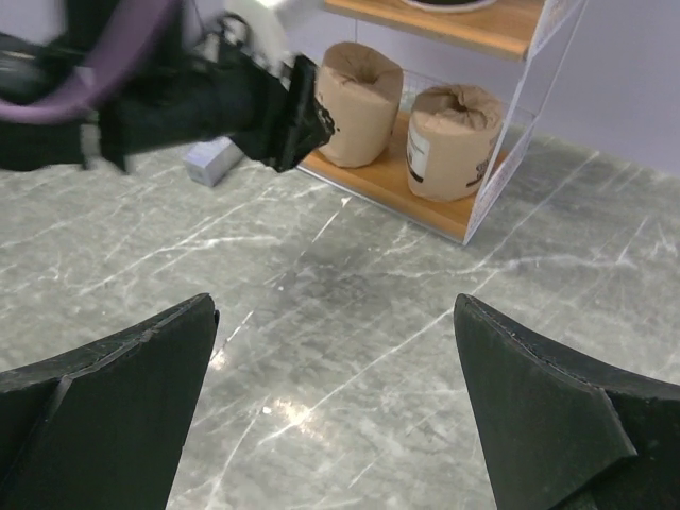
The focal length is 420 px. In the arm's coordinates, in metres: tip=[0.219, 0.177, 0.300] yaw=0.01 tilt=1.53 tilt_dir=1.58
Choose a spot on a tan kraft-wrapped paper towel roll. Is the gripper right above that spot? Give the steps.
Tan kraft-wrapped paper towel roll: pixel (359, 84)
Where the gripper would land: (358, 466)
Error right in the image ≈ 0.007 m
Error up in the image ≈ 0.405 m
Image right, in the arm's axes = (cos(yaw), sin(yaw)) = (cos(0.01), sin(0.01)) = (1.000, 0.010)
Image up, in the arm's axes = (-sin(yaw), cos(yaw)) = (-0.010, 1.000)
Move = error right × image right + error up × image up = 0.007 × (1.000, 0.010) + 0.405 × (-0.010, 1.000) = (0.003, 0.405) m
Target = tip + move = (0.219, 0.177) + (0.003, 0.405) = (0.222, 0.582) m
Distance to move = √(0.003² + 0.405²) = 0.405 m
Lined up (within 0.02 m)? 0.405 ≥ 0.02, so no
